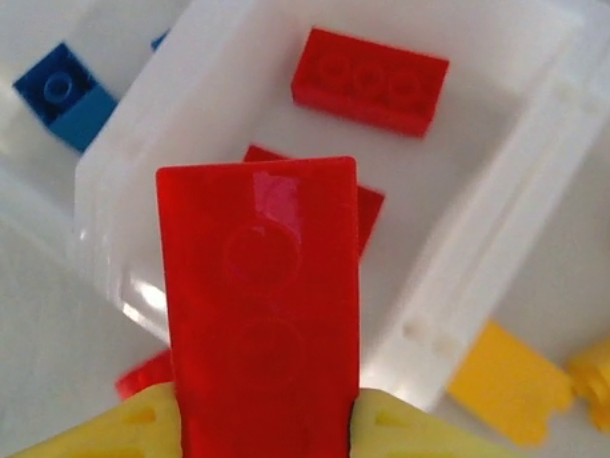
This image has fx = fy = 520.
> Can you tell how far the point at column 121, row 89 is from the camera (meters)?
approx. 0.267 meters
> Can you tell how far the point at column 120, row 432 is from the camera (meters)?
approx. 0.073 meters
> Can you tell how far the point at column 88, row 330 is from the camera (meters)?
approx. 0.247 meters
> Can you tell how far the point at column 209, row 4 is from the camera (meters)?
approx. 0.188 meters
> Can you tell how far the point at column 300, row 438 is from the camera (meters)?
approx. 0.084 meters
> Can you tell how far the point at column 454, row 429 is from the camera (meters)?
approx. 0.078 meters
